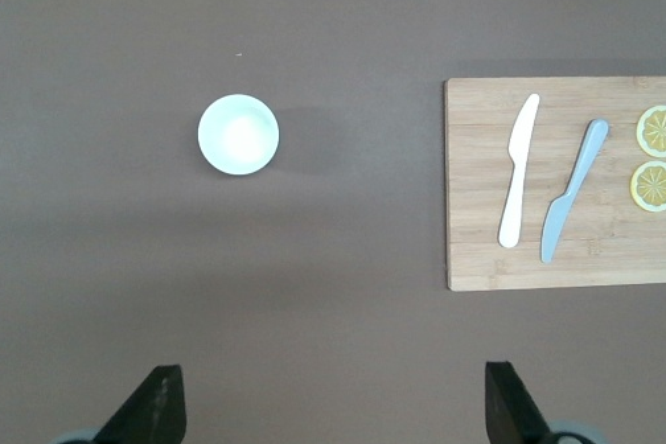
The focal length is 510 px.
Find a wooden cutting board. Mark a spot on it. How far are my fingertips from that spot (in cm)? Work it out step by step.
Where the fingertips would meet: at (334, 372), depth ≈ 16.4 cm
Wooden cutting board: at (612, 243), depth ≈ 58.3 cm
Forward = object depth - fingertip depth = 58.3 - 16.4 = 41.9 cm
Right of the fingertips ≈ 29.1 cm
Down from the fingertips ≈ 0.7 cm
Total distance = √(forward² + right² + down²) = √(41.9² + 29.1² + 0.7²) = 51.0 cm
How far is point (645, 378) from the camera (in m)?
0.60
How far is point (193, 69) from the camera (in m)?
0.56
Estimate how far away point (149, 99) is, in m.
0.56
